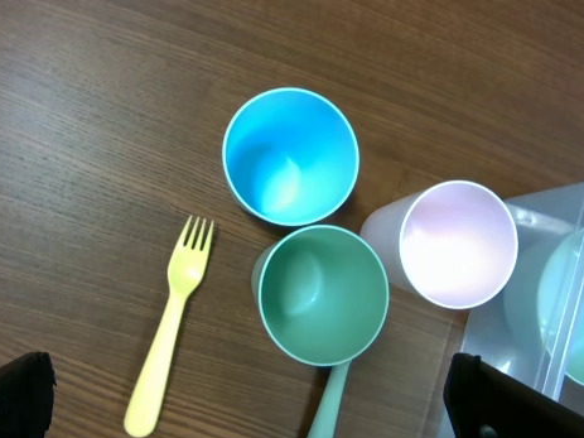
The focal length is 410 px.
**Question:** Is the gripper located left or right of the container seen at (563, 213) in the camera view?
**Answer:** left

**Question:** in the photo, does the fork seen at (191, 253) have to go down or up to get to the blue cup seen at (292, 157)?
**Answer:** up

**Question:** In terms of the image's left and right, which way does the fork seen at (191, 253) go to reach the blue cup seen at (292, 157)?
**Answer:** right

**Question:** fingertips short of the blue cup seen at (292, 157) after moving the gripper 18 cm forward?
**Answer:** yes

